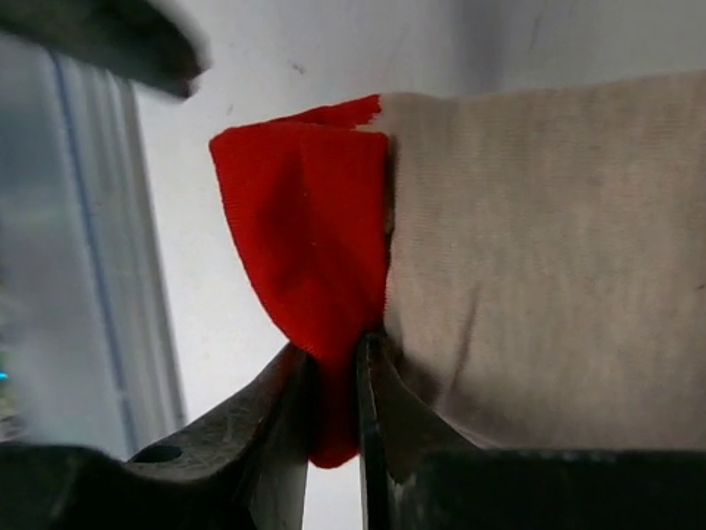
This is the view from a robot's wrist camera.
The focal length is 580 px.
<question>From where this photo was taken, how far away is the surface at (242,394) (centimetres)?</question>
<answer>about 10.3 centimetres</answer>
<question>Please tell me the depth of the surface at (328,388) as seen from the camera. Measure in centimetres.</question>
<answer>about 13.7 centimetres</answer>
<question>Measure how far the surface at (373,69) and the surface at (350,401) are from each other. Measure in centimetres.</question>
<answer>about 8.0 centimetres</answer>
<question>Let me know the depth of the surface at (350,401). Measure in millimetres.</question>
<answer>about 138 millimetres</answer>
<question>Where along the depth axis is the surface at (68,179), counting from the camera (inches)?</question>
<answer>about 12.7 inches</answer>
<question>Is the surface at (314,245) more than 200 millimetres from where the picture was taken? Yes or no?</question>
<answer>no</answer>
